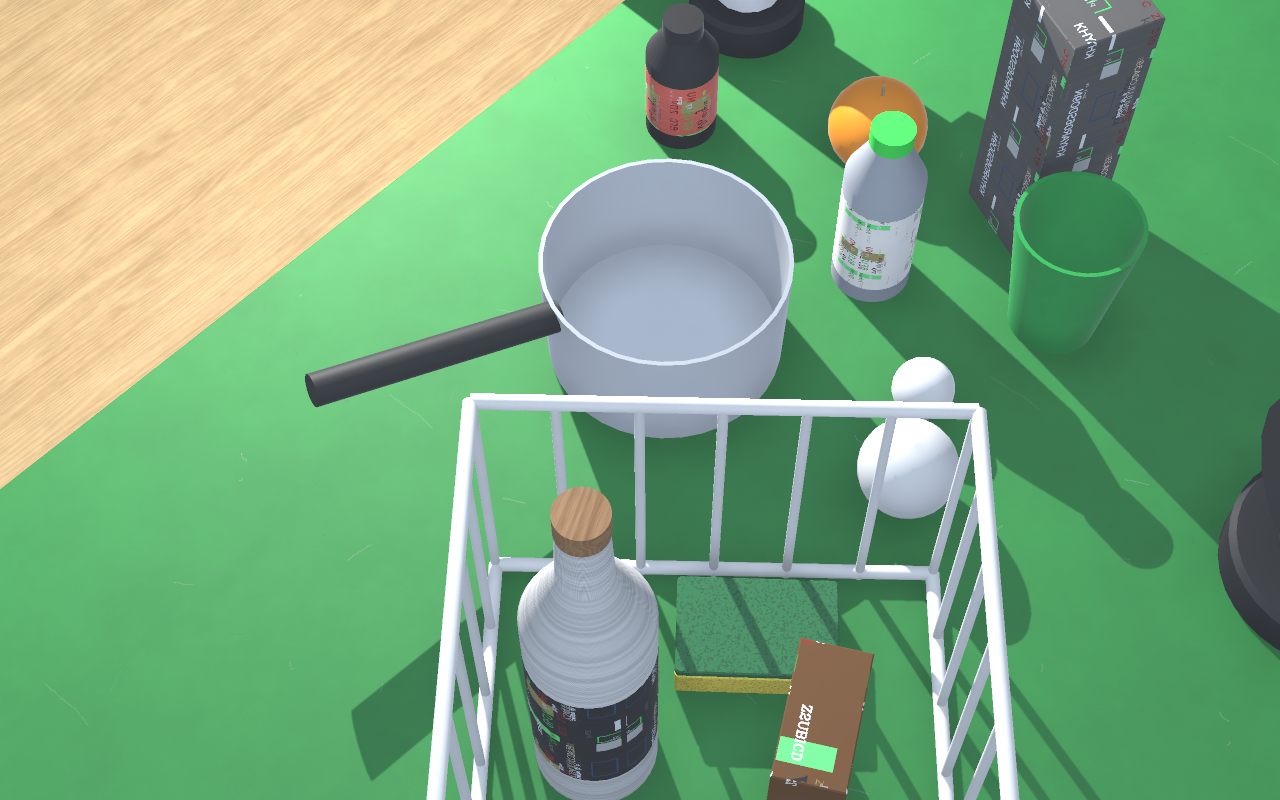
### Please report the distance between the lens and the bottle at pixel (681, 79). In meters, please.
1.34 metres

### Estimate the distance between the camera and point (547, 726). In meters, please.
1.06 metres

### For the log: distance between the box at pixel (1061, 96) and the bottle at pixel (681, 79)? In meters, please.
0.28 metres

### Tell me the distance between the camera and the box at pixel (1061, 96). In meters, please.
1.20 metres

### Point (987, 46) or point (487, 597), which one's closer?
point (487, 597)

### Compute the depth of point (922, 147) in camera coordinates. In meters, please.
1.41 metres

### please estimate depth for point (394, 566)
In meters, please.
1.22 metres

